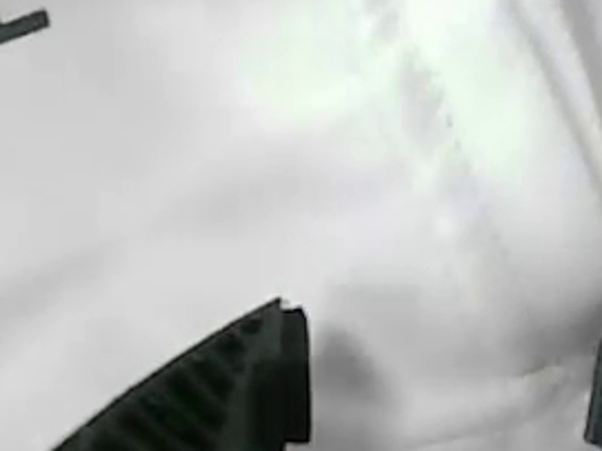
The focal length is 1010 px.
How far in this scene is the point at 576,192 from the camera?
0.12 meters

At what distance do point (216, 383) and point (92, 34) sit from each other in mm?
59

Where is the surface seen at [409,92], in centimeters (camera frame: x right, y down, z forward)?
(1.4, -1.7, 12.8)

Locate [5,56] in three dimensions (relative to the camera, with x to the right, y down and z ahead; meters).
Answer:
(-0.044, -0.025, 0.154)

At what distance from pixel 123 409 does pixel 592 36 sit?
7.0 cm

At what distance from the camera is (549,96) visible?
12.1cm

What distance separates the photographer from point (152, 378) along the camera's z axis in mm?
116

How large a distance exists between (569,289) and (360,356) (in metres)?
0.03

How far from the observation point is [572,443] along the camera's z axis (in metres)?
0.13

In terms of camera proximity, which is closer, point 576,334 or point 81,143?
point 576,334

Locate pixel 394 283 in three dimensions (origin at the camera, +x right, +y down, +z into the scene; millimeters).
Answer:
(12, 8, 131)

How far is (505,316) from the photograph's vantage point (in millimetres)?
125

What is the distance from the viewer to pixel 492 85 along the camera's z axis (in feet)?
0.41

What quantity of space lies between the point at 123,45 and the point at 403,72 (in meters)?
0.04

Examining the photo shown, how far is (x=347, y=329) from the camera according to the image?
0.13 m

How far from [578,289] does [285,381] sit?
3.7cm

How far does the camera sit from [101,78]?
147mm

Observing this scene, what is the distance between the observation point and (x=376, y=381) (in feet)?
0.44

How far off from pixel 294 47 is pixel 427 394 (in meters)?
0.05
